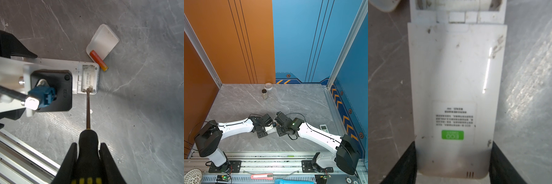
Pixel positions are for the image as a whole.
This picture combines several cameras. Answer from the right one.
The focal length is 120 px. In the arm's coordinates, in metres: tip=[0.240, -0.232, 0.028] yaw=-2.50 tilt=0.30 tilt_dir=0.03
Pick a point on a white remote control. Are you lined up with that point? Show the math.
White remote control: pixel (456, 79)
Spot straight below the gripper: (451, 148)
Gap right in the image ≈ 0.005 m
Gap up in the image ≈ 0.056 m
Image right, in the arm's axes = (cos(yaw), sin(yaw)) = (cos(-2.50), sin(-2.50)) = (-0.801, -0.598)
Image up, in the arm's axes = (-sin(yaw), cos(yaw)) = (0.598, -0.801)
Move = gap right × image right + gap up × image up = 0.005 × (-0.801, -0.598) + 0.056 × (0.598, -0.801) = (0.029, -0.048) m
Target = tip + move = (0.240, -0.232) + (0.029, -0.048) = (0.269, -0.280) m
Distance to move = √(0.029² + (-0.048)²) = 0.056 m
Lined up (within 0.02 m)? 0.056 ≥ 0.02, so no
